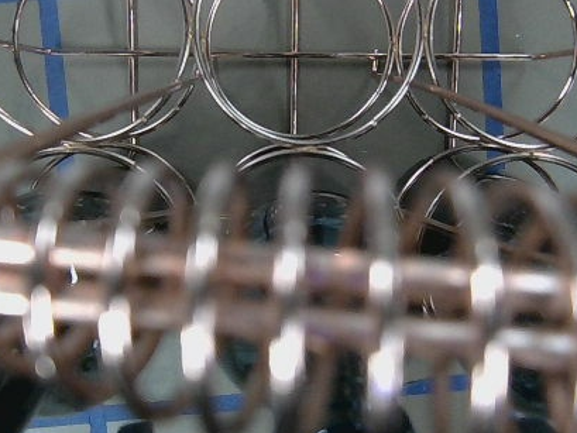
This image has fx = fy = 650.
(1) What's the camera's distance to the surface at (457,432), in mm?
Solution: The surface at (457,432) has a depth from the camera of 388 millimetres.
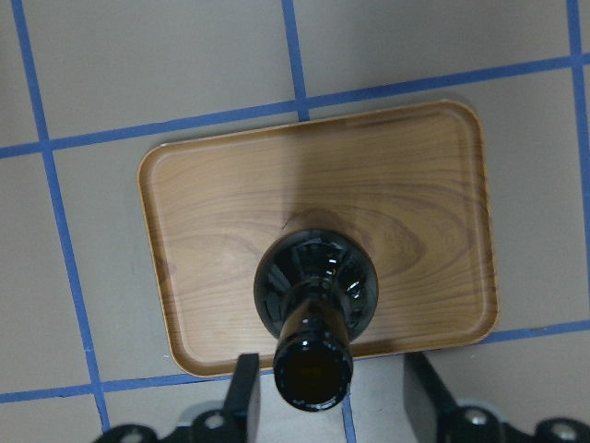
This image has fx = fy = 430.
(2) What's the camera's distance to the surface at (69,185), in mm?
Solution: The surface at (69,185) has a depth from the camera of 403 millimetres.
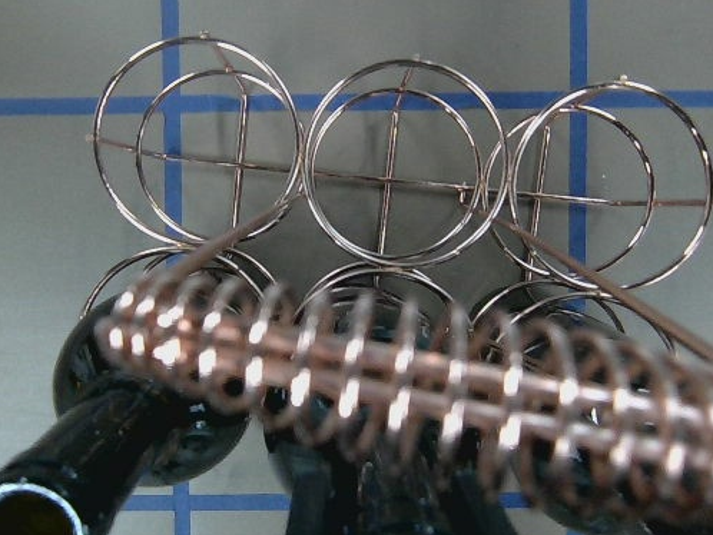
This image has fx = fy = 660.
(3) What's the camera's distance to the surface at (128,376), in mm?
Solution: The surface at (128,376) has a depth from the camera of 217 millimetres.
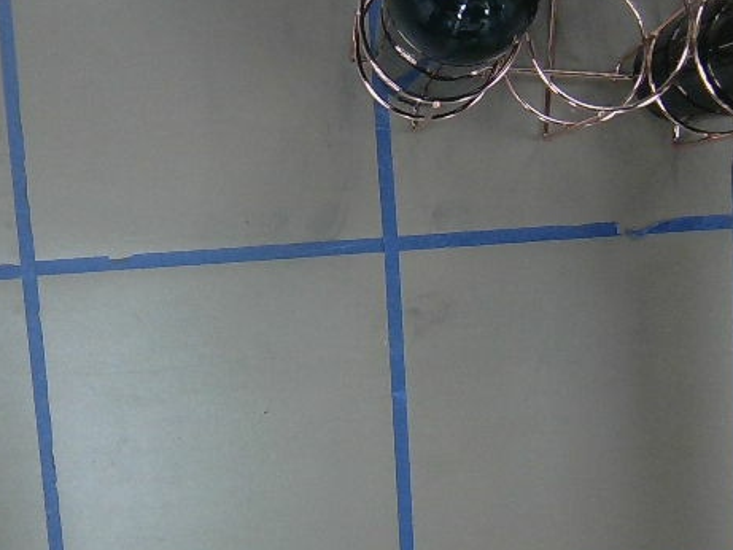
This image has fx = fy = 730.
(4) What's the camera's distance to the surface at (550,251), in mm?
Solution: The surface at (550,251) has a depth from the camera of 504 millimetres.
